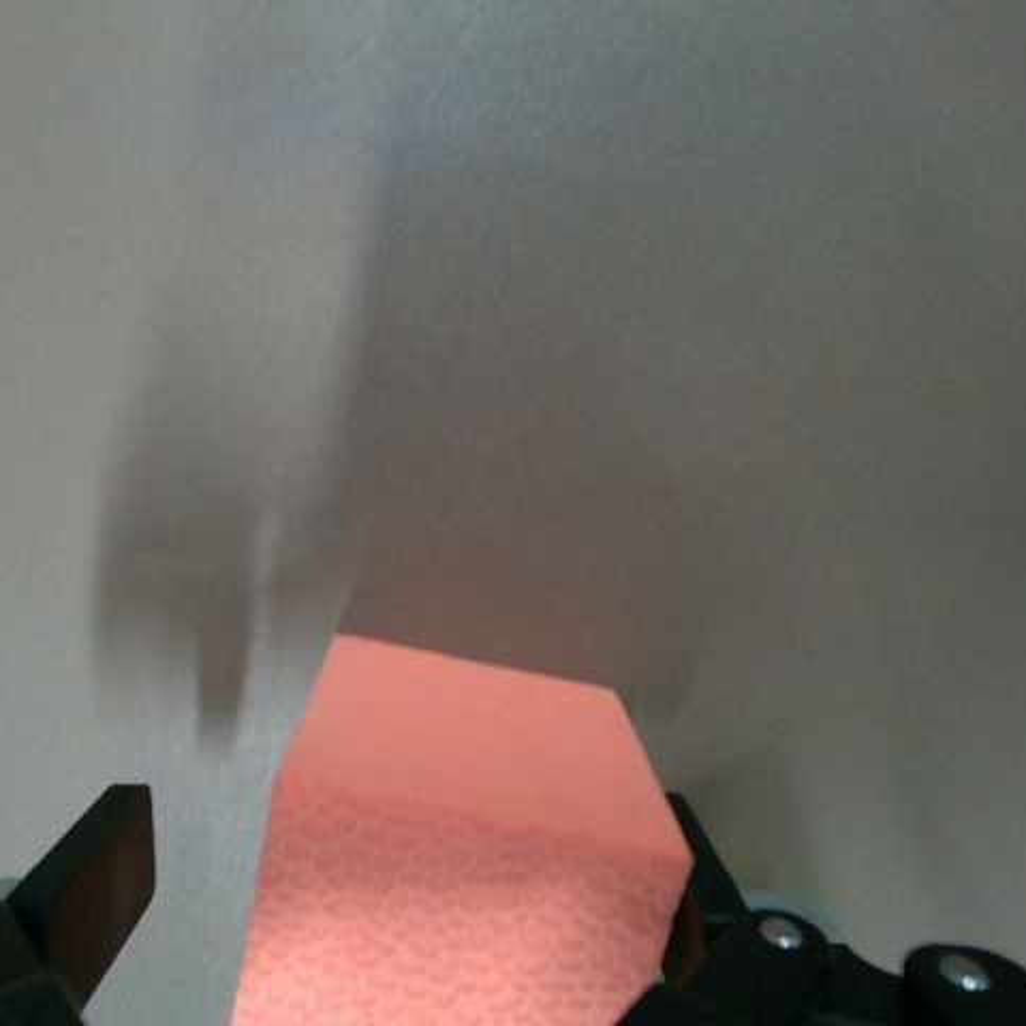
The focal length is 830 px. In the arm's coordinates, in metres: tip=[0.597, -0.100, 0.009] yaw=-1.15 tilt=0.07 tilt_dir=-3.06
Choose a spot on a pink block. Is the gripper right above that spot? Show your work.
Pink block: at (477, 853)
Going straight down, the gripper lands at: (397, 835)
Offset right in the image ≈ 0.016 m
Offset up in the image ≈ 0.024 m, ignoring height (the point only appears below the landing spot because of the viewpoint)
Image right, in the arm's axes = (cos(yaw), sin(yaw)) = (cos(-1.15), sin(-1.15)) = (0.408, -0.913)
Image up, in the arm's axes = (-sin(yaw), cos(yaw)) = (0.913, 0.408)
Move = offset right · image right + offset up · image up = 0.016 · (0.408, -0.913) + 0.024 · (0.913, 0.408) = (0.028, -0.005) m
Goal = tip + move = (0.597, -0.100) + (0.028, -0.005) = (0.625, -0.105) m
Length of the move = √(0.028² + (-0.005)²) = 0.028 m
Lined up (within 0.02 m)? 0.028 ≥ 0.02, so no
